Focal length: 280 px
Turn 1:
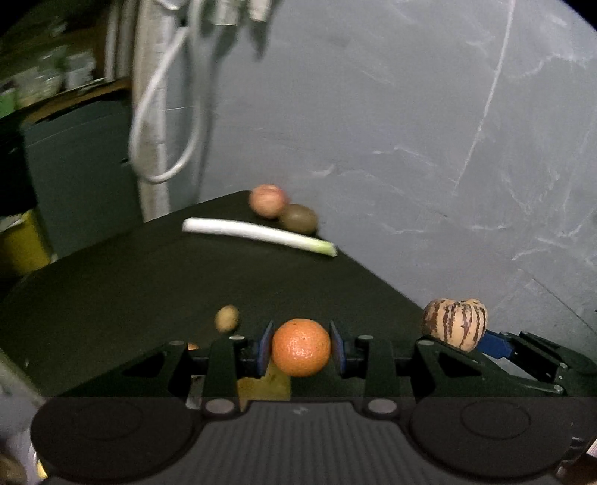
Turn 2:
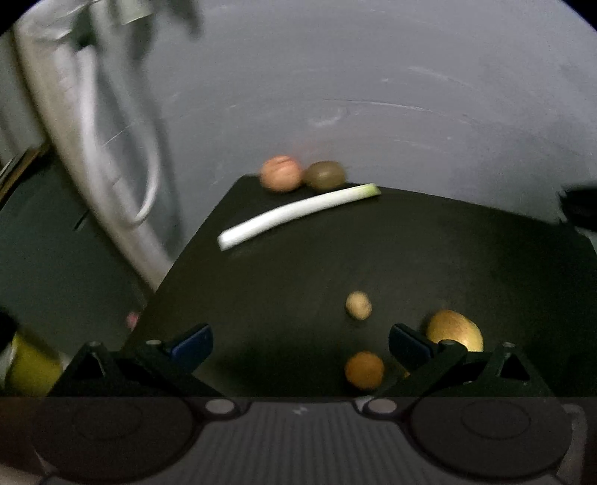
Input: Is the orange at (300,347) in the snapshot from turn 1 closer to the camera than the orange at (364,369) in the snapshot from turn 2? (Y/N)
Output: Y
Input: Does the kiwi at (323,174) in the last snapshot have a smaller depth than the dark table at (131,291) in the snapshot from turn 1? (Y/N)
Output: N
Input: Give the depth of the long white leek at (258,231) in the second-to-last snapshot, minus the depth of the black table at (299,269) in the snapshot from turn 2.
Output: 7.9 centimetres
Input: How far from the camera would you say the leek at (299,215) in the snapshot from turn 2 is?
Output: 40.1 centimetres
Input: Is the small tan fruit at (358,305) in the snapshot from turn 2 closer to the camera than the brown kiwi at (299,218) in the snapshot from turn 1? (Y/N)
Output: Y
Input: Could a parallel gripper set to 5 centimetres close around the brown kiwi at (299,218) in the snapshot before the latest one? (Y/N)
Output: N
